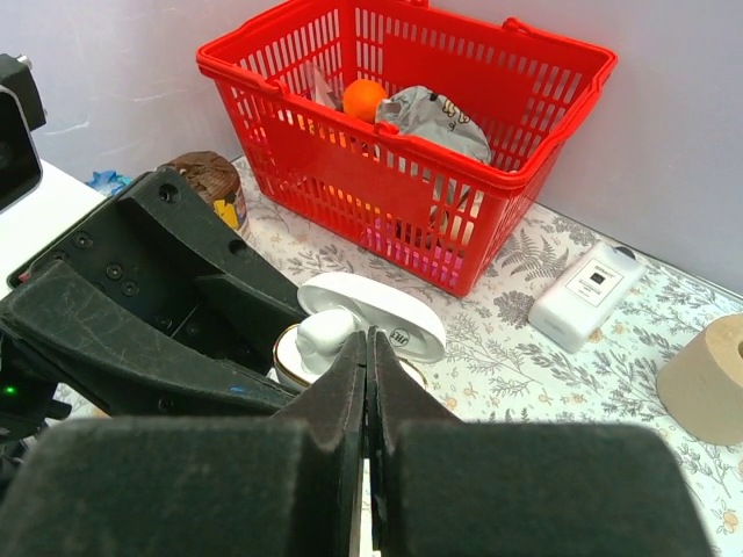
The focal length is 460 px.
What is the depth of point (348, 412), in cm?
8.3
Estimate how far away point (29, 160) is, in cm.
15.3
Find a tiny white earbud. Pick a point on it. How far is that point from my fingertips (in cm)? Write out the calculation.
Where the fingertips would meet: at (367, 342), depth ≈ 14.9 cm
Tiny white earbud: at (323, 333), depth ≈ 14.8 cm
Ahead = object depth - fingertip depth = 14.8 - 14.9 = -0.1 cm
Right of the fingertips ≈ -1.4 cm
Down from the fingertips ≈ -0.3 cm
Total distance = √(ahead² + right² + down²) = √((-0.1)² + (-1.4)² + (-0.3)²) = 1.4 cm
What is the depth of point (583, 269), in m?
0.60
